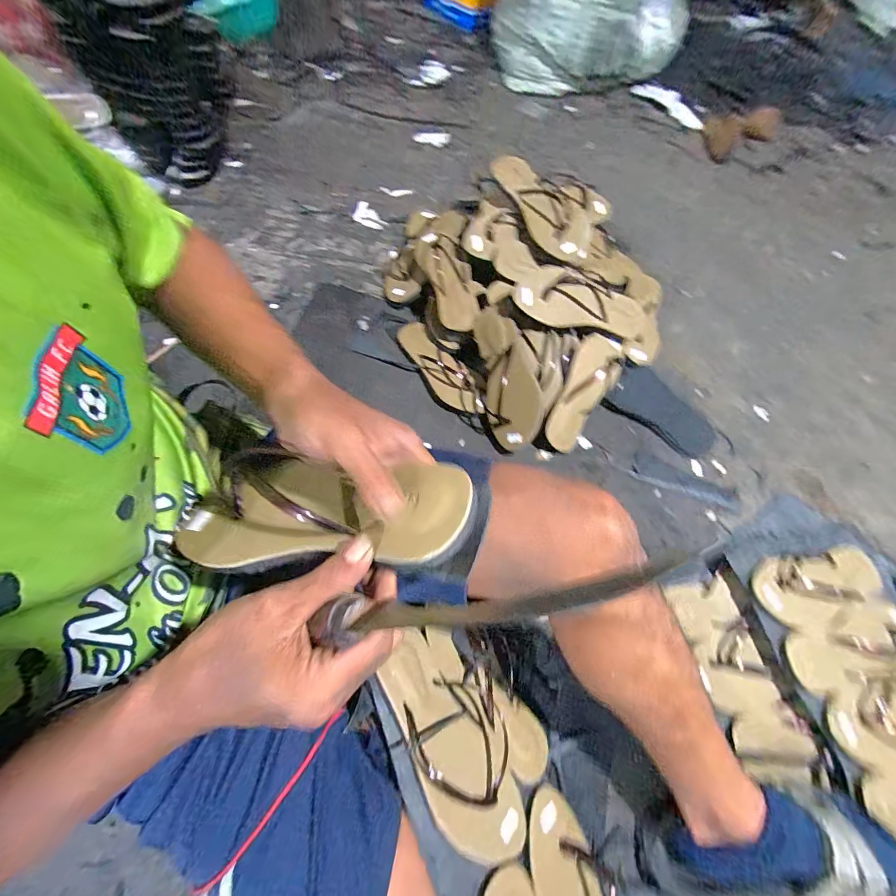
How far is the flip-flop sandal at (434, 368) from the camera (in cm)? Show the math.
Edge pixels: (410, 322), (473, 415)
Actual size ≈ 21.5 cm
Apparent size = √((473 - 410)² + (415 - 322)²) = 112 px
Focal length ≈ 390 px
Depth = focal length · actual size / apparent size = 390 · 21.5 / 112 = 74.9 cm
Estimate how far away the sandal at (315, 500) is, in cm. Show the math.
Edge pixels: (186, 515), (472, 512)
Actual size ≈ 19.0 cm
Apparent size = √((472 - 186)² + (515 - 512)²) = 286 px
Depth = focal length · actual size / apparent size = 390 · 19.0 / 286 = 25.9 cm
